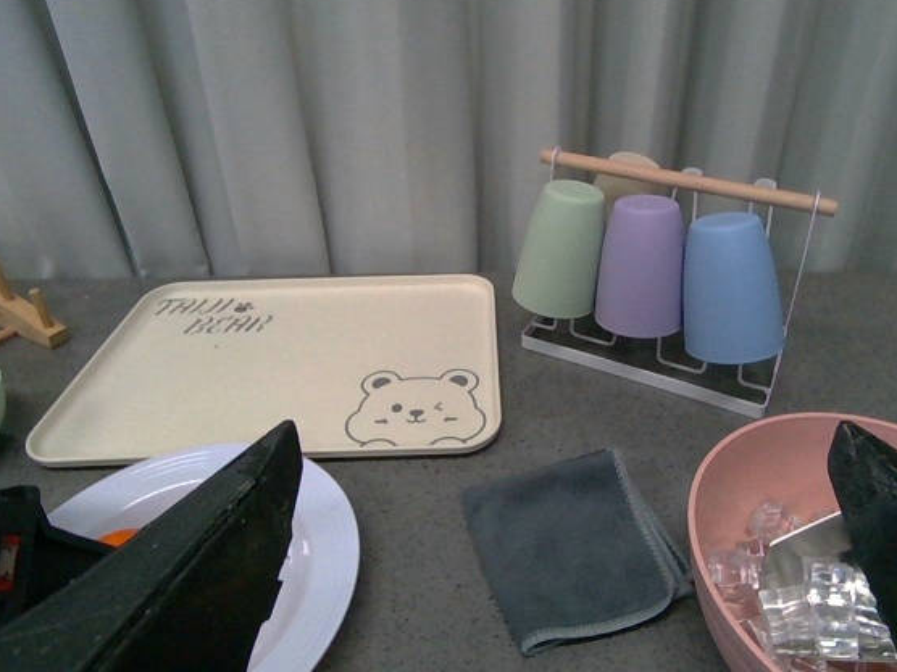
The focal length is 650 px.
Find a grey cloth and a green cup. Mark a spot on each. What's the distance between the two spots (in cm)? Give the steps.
Grey cloth: at (579, 558), depth: about 41.4 cm
Green cup: at (557, 269), depth: about 56.7 cm
Difference across the image: about 19.2 cm
Depth difference = 56.7 - 41.4 = 15.3 cm
Total distance = sqrt(difference across the image^2 + depth difference^2) = sqrt(19.2^2 + 15.3^2) = 24.6 cm
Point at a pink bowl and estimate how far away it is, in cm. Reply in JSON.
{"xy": [773, 458], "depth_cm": 40.2}
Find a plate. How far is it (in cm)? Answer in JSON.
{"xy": [134, 495], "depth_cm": 43.6}
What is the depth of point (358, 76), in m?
0.640
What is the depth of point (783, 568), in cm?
36.1
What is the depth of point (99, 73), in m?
0.622
